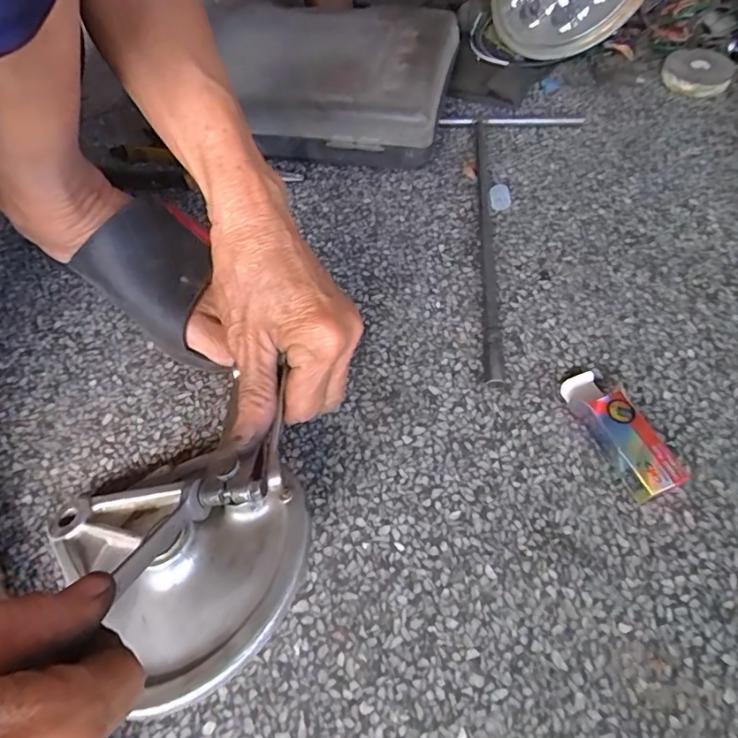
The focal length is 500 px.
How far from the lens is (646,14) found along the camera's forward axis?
567mm

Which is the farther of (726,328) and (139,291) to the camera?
(726,328)

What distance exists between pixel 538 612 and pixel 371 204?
0.34 metres

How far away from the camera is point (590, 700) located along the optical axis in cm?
25.9

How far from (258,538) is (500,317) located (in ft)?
0.76

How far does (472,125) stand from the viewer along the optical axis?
48.7cm

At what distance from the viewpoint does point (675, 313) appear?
0.38 metres

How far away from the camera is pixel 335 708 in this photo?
25.9 centimetres

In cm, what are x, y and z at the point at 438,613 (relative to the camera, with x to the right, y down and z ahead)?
(3.8, 13.4, 27.9)

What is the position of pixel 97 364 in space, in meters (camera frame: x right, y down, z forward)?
(-0.202, -0.004, 0.367)

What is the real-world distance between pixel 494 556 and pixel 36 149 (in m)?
0.34

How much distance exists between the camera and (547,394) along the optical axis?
1.125 feet

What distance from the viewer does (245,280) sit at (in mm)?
244

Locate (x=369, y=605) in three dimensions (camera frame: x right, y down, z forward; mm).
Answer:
(0, 131, 281)

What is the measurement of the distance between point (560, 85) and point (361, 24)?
0.22 meters

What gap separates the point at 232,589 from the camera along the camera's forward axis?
232 millimetres

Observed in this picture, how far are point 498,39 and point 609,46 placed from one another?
0.418 feet

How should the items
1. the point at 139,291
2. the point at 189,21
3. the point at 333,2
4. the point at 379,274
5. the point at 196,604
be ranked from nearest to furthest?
1. the point at 196,604
2. the point at 189,21
3. the point at 139,291
4. the point at 379,274
5. the point at 333,2

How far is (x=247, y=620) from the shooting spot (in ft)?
0.72

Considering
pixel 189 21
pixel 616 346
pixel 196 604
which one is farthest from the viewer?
pixel 616 346

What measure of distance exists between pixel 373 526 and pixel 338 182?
1.018 ft

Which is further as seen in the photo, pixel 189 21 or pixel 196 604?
pixel 189 21

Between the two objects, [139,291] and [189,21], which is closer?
[189,21]
